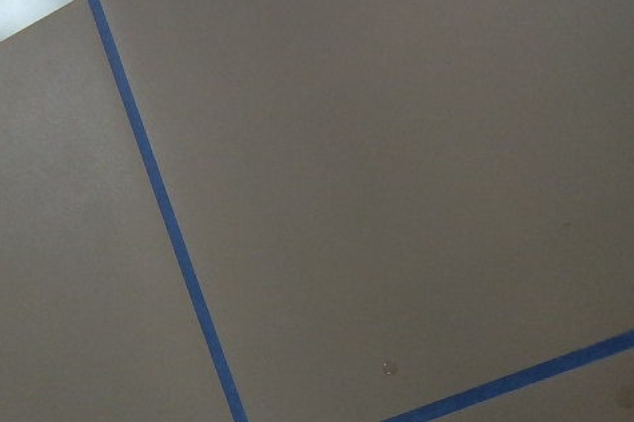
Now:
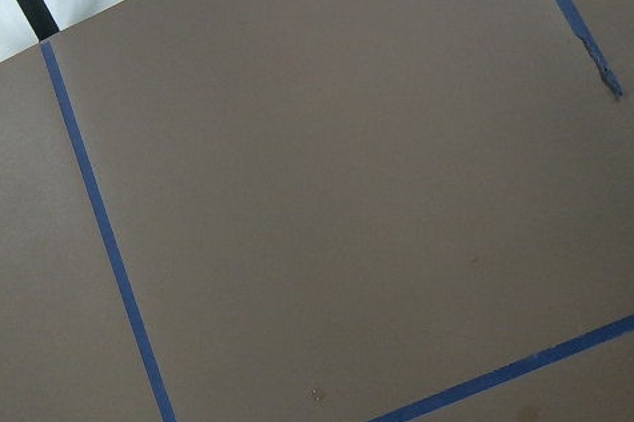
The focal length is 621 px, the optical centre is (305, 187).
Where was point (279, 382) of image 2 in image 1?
[347, 355]
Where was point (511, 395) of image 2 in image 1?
[608, 374]
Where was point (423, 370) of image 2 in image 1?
[507, 344]
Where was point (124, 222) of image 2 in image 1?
[179, 183]
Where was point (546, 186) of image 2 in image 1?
out of view
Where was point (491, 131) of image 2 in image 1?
[587, 78]
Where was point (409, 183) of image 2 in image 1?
[491, 138]
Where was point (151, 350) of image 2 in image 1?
[210, 318]
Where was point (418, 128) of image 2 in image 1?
[501, 77]
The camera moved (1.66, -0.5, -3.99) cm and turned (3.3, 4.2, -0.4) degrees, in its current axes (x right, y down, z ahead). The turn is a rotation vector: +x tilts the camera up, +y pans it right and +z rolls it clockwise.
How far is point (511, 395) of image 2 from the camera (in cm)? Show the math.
In image 1: (608, 374)
Lens distortion: small
Without the rotation = (608, 374) rotated by (-3.3, -4.2, 0.4) degrees = (557, 409)
Shift in x = 557 - 511 = 46 px
Pixels from centre = 557 - 305 = 252 px
Depth = (focal length · move right - pixels from centre · move ahead) / shift = (621 · 1.66 - 252 · (-3.99)) / 46 = (1030.86 - (-1005.48)) / 46 = 2036.34 / 46 = 44.3 cm
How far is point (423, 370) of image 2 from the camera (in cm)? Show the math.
In image 1: (507, 344)
Lens distortion: small
Without the rotation = (507, 344) rotated by (-3.3, -4.2, 0.4) degrees = (459, 380)
Shift in x = 459 - 423 = 36 px
Pixels from centre = 459 - 305 = 154 px
Depth = (focal length · move right - pixels from centre · move ahead) / shift = (621 · 1.66 - 154 · (-3.99)) / 36 = (1030.86 - (-614.46)) / 36 = 1645.32 / 36 = 45.7 cm
